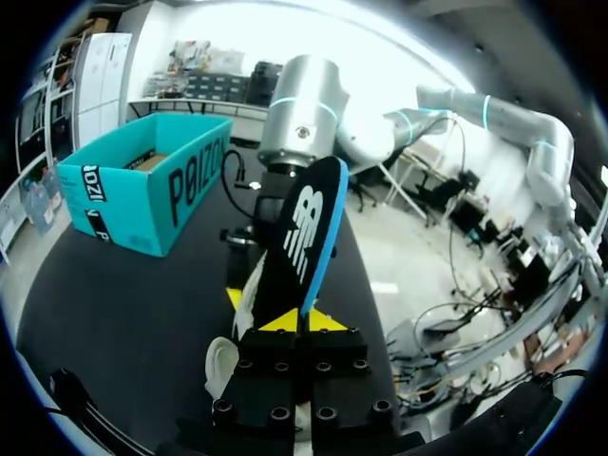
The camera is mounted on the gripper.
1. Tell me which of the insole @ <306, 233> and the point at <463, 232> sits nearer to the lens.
insole @ <306, 233>
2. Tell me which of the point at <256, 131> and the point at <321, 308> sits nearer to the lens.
point at <321, 308>
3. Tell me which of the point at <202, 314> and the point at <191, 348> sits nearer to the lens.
point at <191, 348>
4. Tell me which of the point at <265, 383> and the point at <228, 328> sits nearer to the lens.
point at <265, 383>
